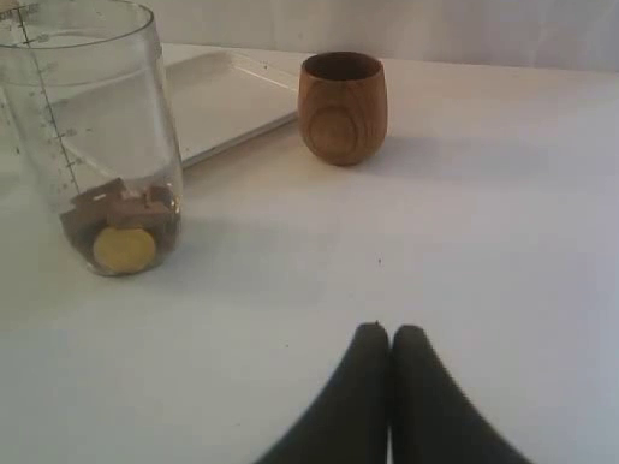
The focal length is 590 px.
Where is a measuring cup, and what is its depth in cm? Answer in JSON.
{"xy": [81, 63], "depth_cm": 29.1}
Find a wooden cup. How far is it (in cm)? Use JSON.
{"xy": [343, 90], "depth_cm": 45.8}
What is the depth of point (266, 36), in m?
0.716
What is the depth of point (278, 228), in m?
0.424
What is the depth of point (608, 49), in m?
0.682
